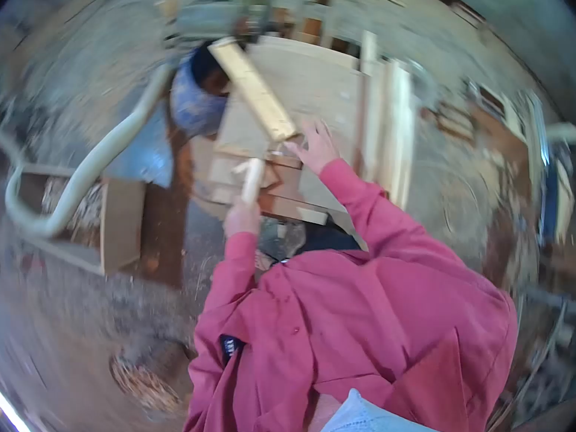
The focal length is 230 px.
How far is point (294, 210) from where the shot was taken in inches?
27.11

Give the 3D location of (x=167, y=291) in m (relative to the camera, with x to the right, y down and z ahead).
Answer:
(-0.898, 0.558, 1.472)

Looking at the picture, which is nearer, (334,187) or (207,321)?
(207,321)

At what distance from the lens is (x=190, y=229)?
146.2 centimetres

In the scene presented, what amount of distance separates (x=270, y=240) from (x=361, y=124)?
40.24 inches

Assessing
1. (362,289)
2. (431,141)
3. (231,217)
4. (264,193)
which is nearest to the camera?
(362,289)

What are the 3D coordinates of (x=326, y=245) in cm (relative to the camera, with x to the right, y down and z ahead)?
(11.3, 8.6, 66.8)

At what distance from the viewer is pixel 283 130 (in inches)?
24.32

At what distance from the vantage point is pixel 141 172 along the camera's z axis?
1307mm

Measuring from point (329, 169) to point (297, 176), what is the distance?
0.582 feet

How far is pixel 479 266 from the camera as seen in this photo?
1540 millimetres

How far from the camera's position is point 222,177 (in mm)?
618

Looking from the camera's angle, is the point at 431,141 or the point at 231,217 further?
the point at 431,141

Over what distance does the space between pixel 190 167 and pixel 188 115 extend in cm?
54.9

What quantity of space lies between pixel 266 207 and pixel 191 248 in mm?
994

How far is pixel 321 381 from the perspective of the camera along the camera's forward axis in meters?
0.17

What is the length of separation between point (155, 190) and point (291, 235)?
102.6 centimetres

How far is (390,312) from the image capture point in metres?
0.21

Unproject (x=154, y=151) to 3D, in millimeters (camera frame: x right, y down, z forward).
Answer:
(-920, -448, 1348)

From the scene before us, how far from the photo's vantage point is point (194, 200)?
4.876 ft

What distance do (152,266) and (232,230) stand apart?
1199 mm

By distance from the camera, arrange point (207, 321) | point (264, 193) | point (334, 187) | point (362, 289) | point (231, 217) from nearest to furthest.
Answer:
point (362, 289) → point (207, 321) → point (334, 187) → point (231, 217) → point (264, 193)
